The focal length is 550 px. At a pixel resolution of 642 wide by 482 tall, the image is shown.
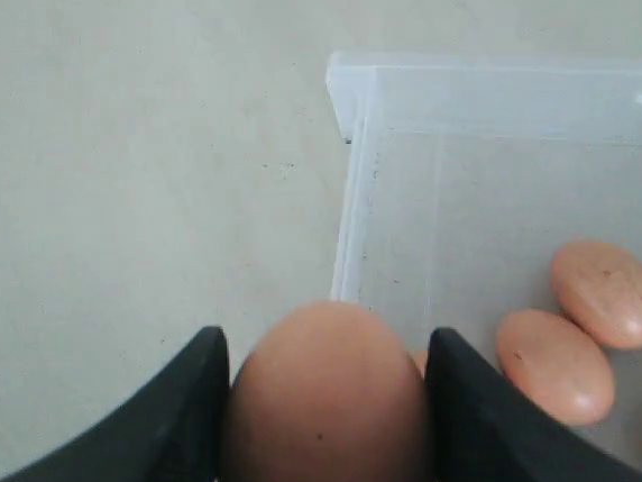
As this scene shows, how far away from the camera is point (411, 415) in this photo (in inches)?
3.83

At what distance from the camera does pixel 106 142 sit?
1.229ft

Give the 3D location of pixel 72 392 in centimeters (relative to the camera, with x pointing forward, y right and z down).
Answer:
(32.4, -14.1, 8.6)

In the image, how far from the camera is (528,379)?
24.8 cm

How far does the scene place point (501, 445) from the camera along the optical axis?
0.077 meters

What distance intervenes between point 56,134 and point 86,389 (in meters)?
0.175

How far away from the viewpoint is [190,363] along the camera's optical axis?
0.099 m

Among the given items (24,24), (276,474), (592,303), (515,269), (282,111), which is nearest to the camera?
(276,474)

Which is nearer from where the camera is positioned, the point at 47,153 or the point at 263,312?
the point at 263,312

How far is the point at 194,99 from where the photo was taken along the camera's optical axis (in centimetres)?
37.4

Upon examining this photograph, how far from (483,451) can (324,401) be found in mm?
25

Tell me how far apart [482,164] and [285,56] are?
0.495 feet

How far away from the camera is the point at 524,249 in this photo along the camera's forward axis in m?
0.305

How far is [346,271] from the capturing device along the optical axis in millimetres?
313

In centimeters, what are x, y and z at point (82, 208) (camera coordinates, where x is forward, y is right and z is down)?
(36.2, -15.4, -2.1)

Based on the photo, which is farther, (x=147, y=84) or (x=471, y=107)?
(x=147, y=84)

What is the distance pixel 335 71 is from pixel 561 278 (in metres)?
0.153

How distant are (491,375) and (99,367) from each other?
0.925ft

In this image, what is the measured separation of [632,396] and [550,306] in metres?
0.055

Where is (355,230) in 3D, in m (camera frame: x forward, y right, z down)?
(0.315, 0.020, -0.006)

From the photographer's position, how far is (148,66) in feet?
1.277

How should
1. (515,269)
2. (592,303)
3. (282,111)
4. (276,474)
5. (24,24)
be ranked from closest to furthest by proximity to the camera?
(276,474)
(592,303)
(515,269)
(282,111)
(24,24)

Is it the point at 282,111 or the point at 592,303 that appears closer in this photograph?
the point at 592,303
